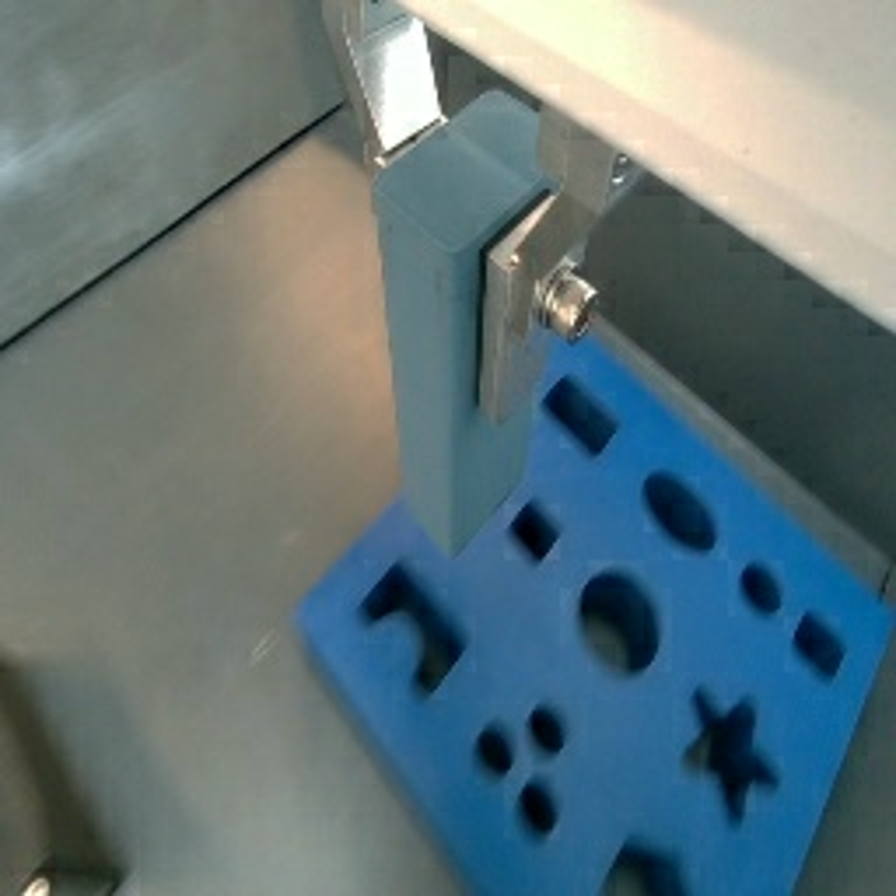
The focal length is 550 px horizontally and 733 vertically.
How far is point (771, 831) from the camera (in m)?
0.246
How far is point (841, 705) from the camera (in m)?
0.270
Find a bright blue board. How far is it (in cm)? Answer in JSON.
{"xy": [491, 687], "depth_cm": 26.8}
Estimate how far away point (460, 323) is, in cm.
12.4
